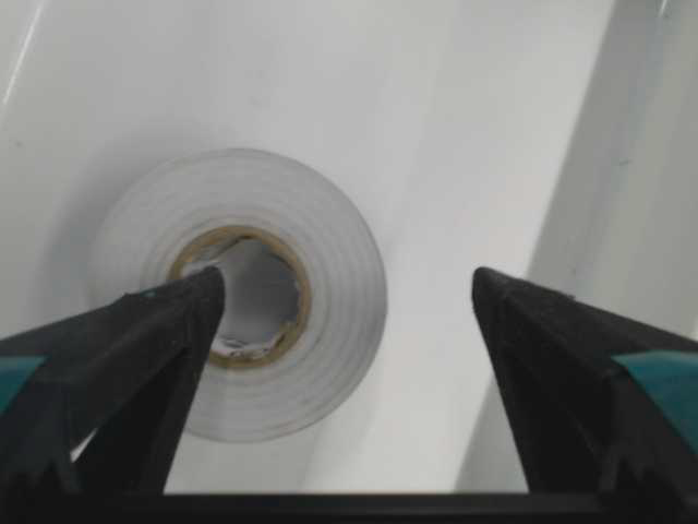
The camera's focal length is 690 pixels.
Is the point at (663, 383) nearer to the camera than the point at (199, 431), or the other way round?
That would be the point at (663, 383).

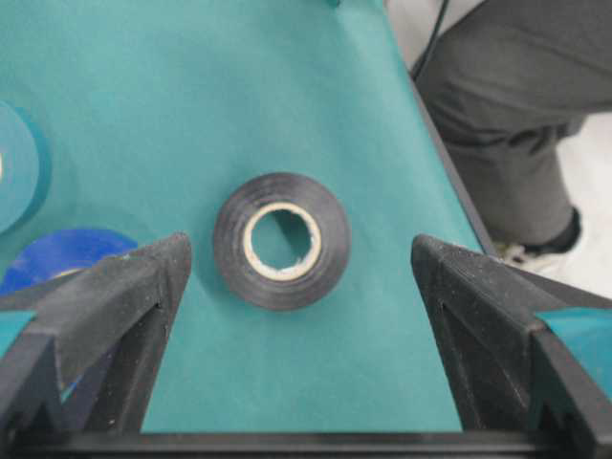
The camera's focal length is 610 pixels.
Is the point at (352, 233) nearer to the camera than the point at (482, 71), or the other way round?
That would be the point at (352, 233).

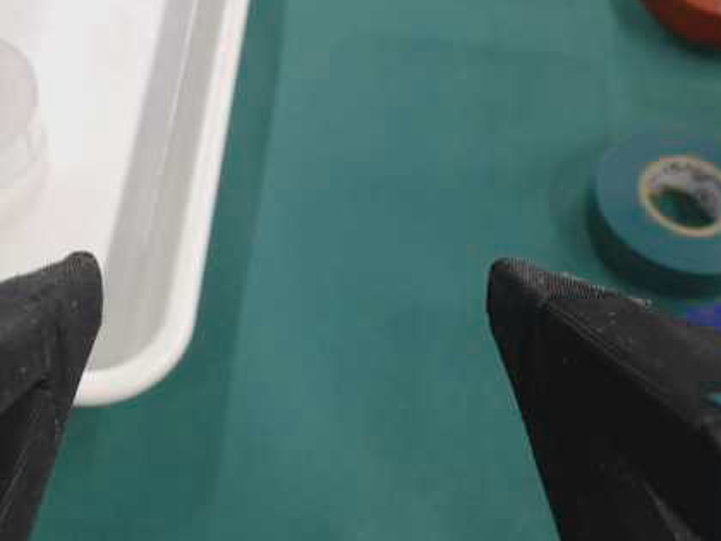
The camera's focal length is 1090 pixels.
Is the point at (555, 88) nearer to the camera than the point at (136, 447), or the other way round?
That would be the point at (136, 447).

